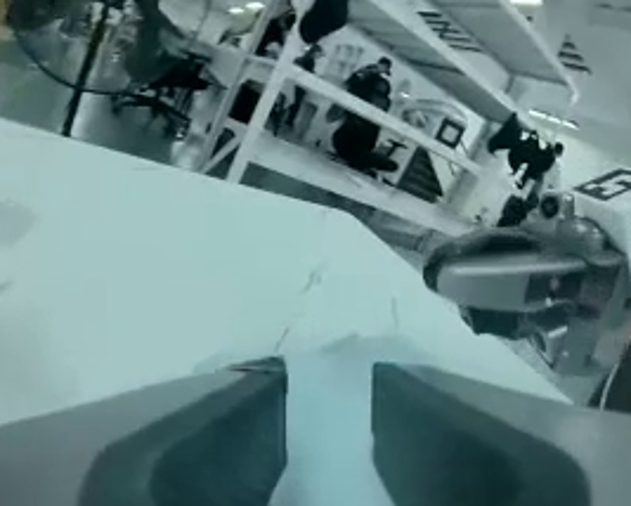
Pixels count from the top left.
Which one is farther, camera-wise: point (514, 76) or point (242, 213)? point (514, 76)
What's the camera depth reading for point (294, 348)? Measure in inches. 12.1 inches
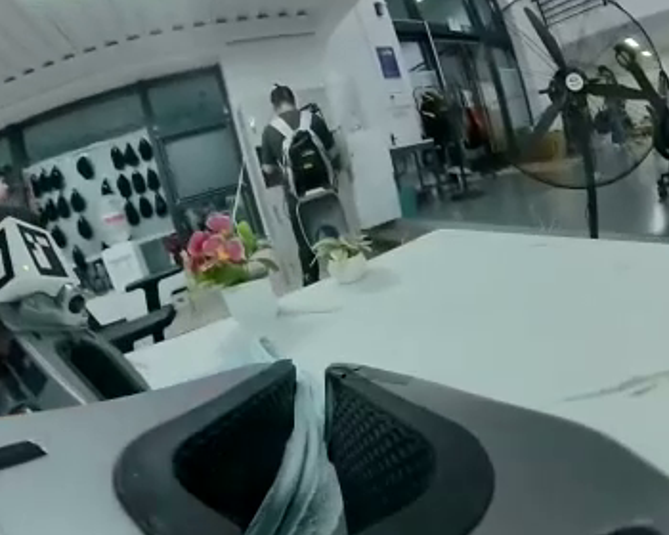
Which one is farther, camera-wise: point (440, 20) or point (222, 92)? point (440, 20)
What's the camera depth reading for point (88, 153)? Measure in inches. 92.8 inches
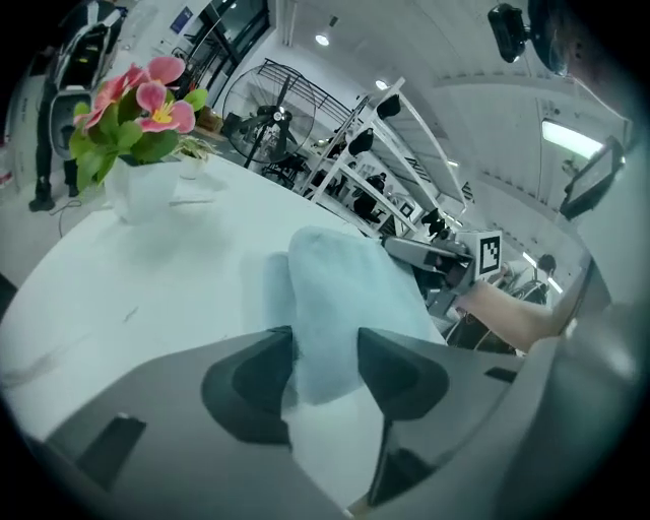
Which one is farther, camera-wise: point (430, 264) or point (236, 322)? point (430, 264)
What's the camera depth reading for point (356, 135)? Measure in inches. 40.1 inches
